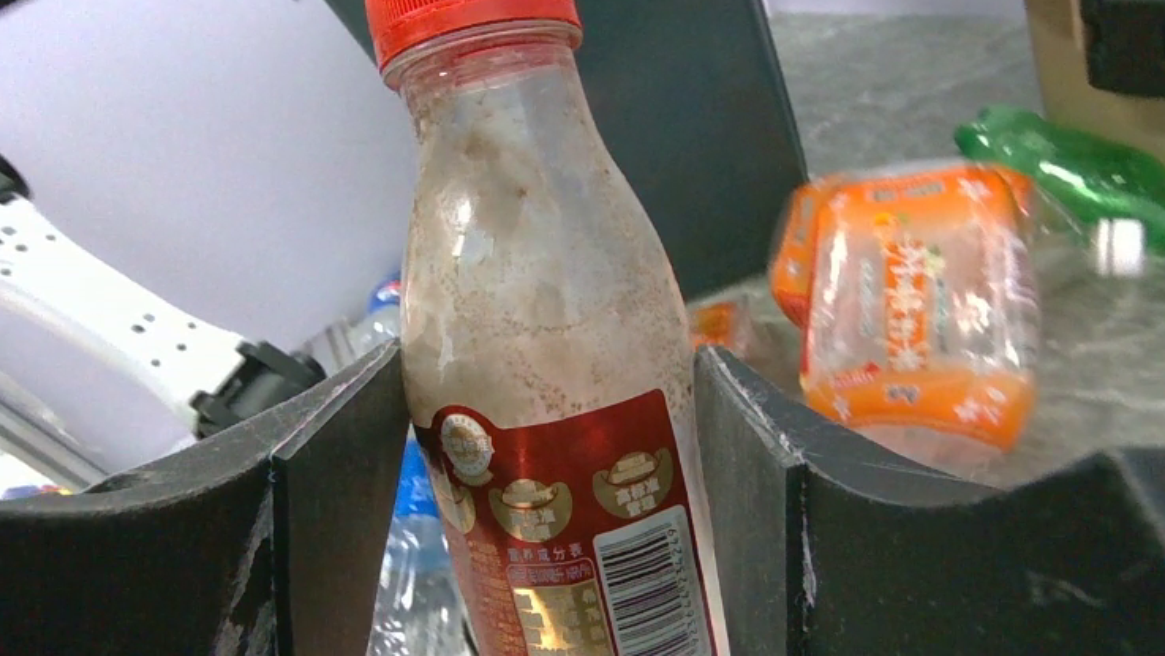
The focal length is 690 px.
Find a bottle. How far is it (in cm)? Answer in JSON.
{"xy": [546, 346], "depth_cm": 11.6}
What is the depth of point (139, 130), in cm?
66.3
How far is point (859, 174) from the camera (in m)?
0.387
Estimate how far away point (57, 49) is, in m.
0.611
